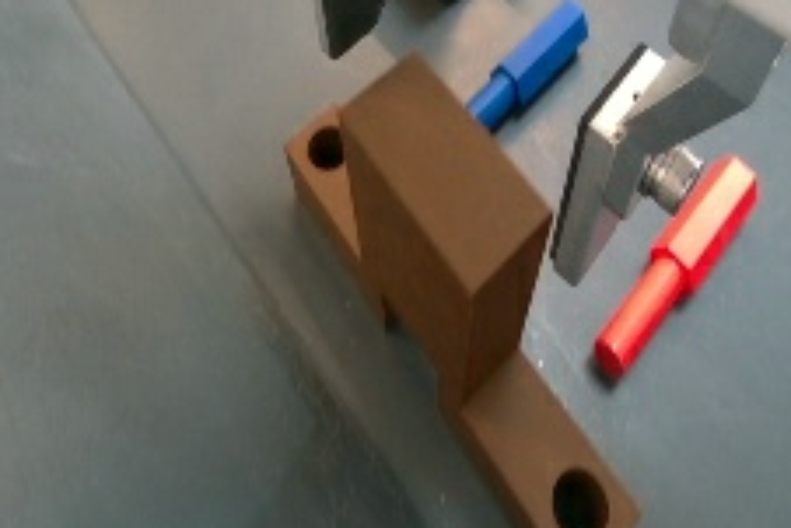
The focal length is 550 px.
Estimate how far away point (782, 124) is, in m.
0.288
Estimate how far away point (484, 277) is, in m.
0.140
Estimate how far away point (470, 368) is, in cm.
17.6
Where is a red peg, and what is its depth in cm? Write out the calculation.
Location: (684, 253)
Edge pixels: (601, 364), (748, 169)
Apparent span = sqrt((748 - 601)^2 + (364 - 169)^2) = 244 px
Physical span: about 10.1 cm
Distance = focal length * physical span / apparent span = 550 * 10.1 / 244 = 22.8 cm
